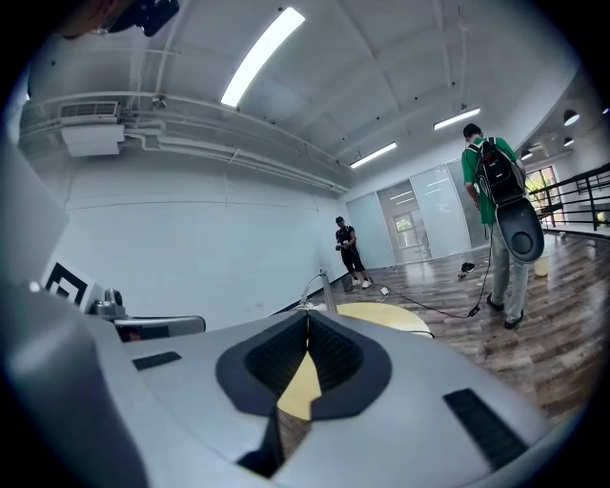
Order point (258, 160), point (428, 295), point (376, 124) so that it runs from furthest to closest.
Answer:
point (376, 124) > point (258, 160) > point (428, 295)

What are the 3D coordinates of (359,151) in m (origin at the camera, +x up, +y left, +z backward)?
(2.728, -1.654, -3.896)

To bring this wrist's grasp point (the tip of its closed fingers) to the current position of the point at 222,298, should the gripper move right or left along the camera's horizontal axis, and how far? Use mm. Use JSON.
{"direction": "left", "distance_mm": 1250}

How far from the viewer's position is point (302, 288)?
3029 mm

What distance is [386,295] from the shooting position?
216.1 centimetres

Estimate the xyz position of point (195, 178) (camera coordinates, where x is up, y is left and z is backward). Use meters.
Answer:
(1.015, 1.849, -1.961)

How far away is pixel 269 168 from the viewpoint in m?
2.581

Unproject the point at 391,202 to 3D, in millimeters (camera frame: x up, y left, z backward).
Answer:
(1127, -2604, -3973)

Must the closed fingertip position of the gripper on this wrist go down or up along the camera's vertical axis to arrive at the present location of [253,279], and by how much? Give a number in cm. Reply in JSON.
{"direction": "down", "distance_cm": 63.9}

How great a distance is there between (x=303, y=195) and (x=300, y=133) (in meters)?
1.600

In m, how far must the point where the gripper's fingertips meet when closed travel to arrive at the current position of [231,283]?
2.355

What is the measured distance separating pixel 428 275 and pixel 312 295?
2.521 m

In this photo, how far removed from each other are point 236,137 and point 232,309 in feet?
10.652

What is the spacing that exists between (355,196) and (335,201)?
28.54 inches

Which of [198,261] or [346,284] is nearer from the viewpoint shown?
[198,261]

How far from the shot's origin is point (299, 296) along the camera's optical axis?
2.915 m

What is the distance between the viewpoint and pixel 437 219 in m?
3.112

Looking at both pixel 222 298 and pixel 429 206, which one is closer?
pixel 222 298

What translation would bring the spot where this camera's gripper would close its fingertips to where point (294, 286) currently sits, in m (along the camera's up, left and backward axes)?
(-0.924, 0.246, -2.782)

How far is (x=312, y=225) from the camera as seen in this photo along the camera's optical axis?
3760 mm

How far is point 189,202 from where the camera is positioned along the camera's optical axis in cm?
183.6

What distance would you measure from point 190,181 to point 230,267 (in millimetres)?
1569

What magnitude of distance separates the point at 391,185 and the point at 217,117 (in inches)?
182.93

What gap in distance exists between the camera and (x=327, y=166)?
3964 millimetres

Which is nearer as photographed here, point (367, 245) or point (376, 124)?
point (376, 124)

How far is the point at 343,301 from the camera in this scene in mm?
2486

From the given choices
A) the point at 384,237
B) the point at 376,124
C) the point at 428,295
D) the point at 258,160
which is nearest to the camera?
the point at 428,295
